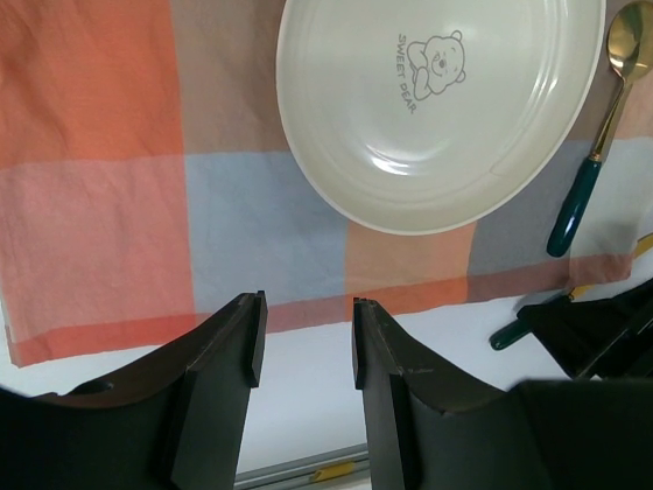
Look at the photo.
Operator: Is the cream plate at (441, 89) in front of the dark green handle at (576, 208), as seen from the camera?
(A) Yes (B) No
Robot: (A)
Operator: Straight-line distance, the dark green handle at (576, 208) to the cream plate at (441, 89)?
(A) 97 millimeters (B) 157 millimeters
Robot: (B)
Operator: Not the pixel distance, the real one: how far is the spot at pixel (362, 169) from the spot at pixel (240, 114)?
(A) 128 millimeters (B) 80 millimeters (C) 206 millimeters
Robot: (B)
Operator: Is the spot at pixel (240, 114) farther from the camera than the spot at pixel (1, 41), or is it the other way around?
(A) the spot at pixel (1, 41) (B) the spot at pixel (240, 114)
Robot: (B)
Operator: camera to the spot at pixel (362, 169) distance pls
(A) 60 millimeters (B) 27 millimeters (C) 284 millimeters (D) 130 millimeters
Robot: (C)
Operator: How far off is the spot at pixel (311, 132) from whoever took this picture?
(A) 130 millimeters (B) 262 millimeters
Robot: (B)
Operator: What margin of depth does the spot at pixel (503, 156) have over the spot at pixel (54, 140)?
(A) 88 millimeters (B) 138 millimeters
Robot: (A)
